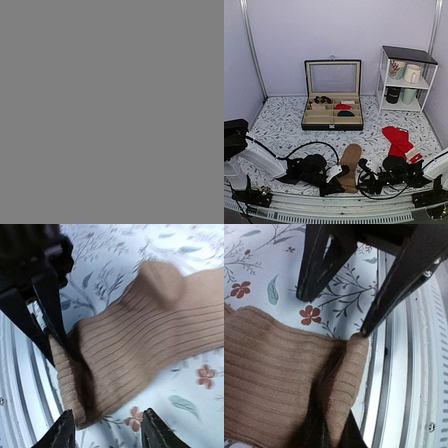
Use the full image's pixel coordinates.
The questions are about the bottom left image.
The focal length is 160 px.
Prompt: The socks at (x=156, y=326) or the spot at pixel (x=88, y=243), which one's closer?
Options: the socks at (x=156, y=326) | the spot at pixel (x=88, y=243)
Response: the socks at (x=156, y=326)

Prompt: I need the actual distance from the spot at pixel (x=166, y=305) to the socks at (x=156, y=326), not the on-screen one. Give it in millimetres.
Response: 20 mm

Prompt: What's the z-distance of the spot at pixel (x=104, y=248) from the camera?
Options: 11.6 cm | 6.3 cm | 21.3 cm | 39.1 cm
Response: 21.3 cm

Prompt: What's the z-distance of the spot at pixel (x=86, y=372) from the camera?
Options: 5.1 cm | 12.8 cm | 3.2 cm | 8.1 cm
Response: 12.8 cm

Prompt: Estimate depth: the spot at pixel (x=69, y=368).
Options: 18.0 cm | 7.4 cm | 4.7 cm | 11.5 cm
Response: 11.5 cm

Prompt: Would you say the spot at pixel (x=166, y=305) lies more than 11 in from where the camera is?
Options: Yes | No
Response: No

